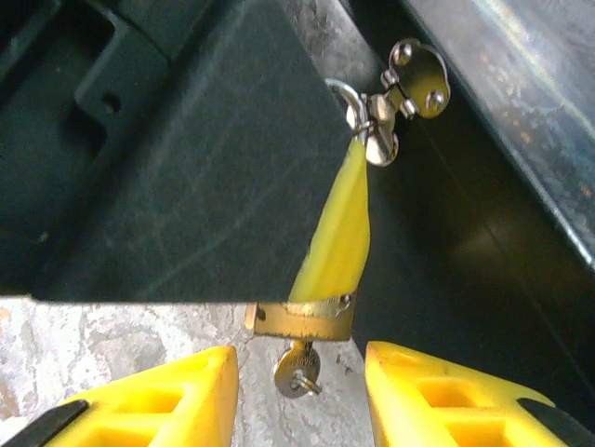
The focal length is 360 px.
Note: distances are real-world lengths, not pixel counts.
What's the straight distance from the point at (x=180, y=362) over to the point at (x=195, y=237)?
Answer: about 4.4cm
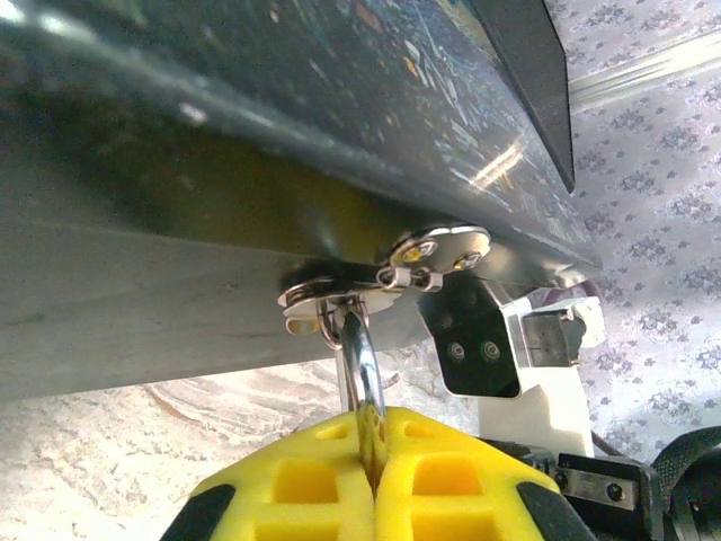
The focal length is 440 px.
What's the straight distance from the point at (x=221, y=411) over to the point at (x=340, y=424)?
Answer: about 11.2cm
